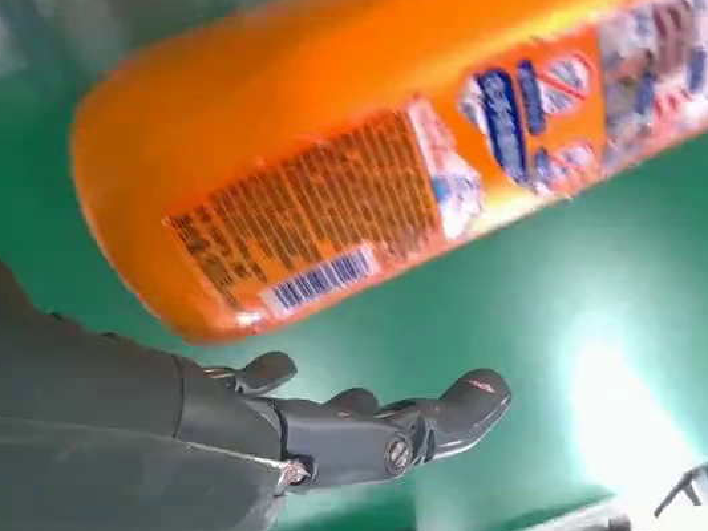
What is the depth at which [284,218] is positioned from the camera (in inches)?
5.15

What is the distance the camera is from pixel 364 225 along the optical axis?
0.457 ft

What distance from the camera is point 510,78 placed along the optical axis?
0.397 feet

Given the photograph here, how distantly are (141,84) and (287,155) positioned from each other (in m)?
0.04

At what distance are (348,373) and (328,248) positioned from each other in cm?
18.8

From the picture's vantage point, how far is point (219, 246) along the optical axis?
13.2 centimetres

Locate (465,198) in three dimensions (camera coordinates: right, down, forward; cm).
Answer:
(2.7, -1.7, 14.1)

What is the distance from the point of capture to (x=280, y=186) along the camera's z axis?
125mm

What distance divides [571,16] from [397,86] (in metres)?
0.04

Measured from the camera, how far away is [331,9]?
0.12 m

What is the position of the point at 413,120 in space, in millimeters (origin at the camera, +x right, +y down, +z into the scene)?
(13, -31, 122)

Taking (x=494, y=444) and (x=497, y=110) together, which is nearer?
(x=497, y=110)

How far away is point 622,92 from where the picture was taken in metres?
0.13

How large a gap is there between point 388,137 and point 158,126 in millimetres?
48

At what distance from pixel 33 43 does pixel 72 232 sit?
2.72 inches

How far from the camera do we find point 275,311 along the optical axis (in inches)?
6.01

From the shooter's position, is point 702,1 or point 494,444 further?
point 494,444

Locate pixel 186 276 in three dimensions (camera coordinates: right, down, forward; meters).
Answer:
(-0.039, 0.003, 0.136)

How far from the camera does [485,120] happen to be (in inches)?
4.97

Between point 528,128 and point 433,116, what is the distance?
2.4 centimetres
